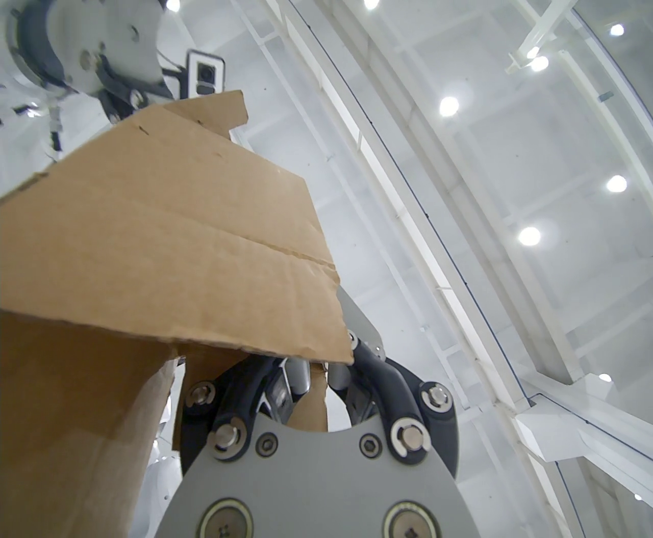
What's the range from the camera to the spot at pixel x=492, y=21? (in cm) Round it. approximately 394 cm
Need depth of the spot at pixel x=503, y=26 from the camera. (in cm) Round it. approximately 386 cm
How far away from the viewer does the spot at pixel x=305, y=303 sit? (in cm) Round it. approximately 7 cm
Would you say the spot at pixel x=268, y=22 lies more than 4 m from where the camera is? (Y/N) Y
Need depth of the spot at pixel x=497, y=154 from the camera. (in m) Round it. approximately 4.37 m
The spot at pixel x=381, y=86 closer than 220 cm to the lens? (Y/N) N
